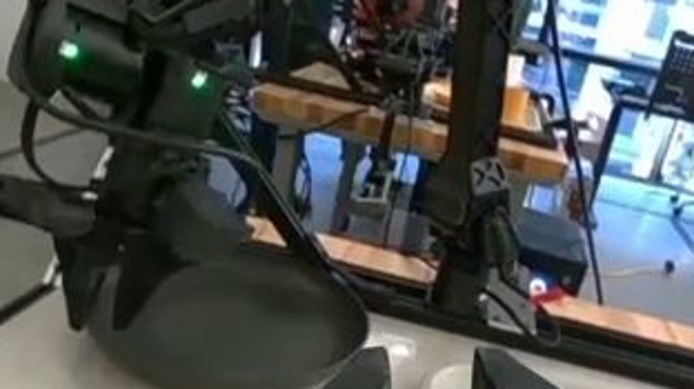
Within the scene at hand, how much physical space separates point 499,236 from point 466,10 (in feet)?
0.706

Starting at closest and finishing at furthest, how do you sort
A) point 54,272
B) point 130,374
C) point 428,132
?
point 130,374 < point 54,272 < point 428,132

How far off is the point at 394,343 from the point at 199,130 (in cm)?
31.4

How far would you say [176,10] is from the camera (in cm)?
47.8

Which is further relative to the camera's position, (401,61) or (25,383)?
(401,61)

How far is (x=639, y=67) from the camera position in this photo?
15.729 ft

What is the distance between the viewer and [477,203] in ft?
2.276

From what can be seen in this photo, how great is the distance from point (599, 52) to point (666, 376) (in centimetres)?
448.6

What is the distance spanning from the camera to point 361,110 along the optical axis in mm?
1956

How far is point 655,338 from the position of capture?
0.789 metres

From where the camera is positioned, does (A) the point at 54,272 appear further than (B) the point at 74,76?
Yes

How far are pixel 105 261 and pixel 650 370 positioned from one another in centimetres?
54.2

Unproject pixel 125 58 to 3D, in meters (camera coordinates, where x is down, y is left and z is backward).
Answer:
(-0.084, 0.138, -0.471)

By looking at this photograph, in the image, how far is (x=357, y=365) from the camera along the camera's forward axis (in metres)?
0.098

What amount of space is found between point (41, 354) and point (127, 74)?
0.252 metres

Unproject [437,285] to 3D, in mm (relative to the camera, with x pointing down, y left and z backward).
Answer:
(98, -96, -762)

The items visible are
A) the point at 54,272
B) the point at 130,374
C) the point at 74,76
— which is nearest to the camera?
the point at 74,76

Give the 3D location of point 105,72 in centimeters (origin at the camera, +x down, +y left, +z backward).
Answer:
(-7.5, 14.9, -46.5)

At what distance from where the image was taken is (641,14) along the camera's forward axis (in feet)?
15.524

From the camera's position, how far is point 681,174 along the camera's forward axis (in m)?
4.729

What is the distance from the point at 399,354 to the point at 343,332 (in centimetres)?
5.8

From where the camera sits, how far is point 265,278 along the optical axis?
0.765 m

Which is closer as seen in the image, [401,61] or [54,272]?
[54,272]
